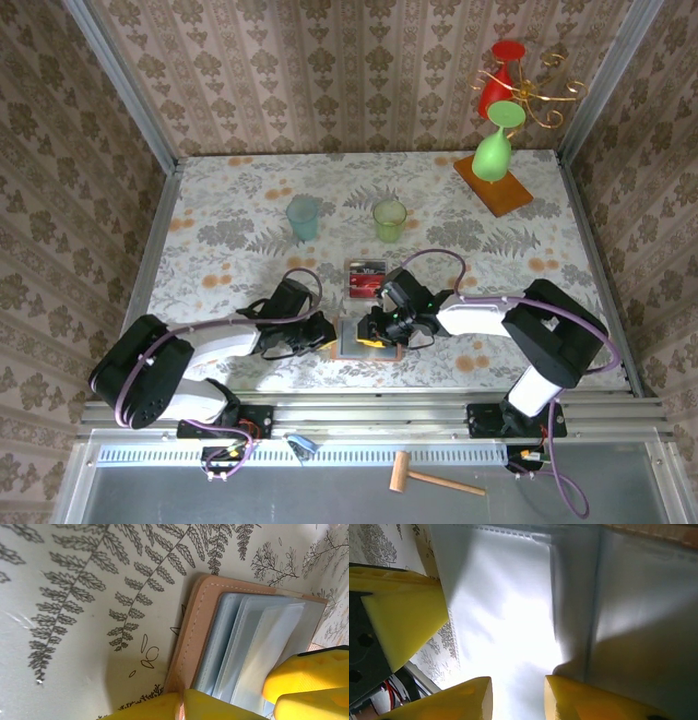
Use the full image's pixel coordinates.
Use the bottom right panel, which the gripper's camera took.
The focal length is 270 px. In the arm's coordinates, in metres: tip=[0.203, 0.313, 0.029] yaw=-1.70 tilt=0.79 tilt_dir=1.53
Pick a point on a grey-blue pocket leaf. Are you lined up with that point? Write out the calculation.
Grey-blue pocket leaf: at (500, 601)
Going straight down, the gripper lands at: (542, 669)
Gap right in the image ≈ -0.019 m
Gap up in the image ≈ 0.024 m
Image right, in the arm's axes = (cos(yaw), sin(yaw)) = (cos(-1.70), sin(-1.70)) = (-0.129, -0.992)
Image up, in the arm's axes = (-sin(yaw), cos(yaw)) = (0.992, -0.129)
Move = gap right × image right + gap up × image up = -0.019 × (-0.129, -0.992) + 0.024 × (0.992, -0.129) = (0.026, 0.016) m
Goal = tip + move = (0.203, 0.313) + (0.026, 0.016) = (0.229, 0.329) m
Distance to move = √(0.026² + 0.016²) = 0.031 m
Lined up (within 0.02 m)? 0.031 ≥ 0.02, so no
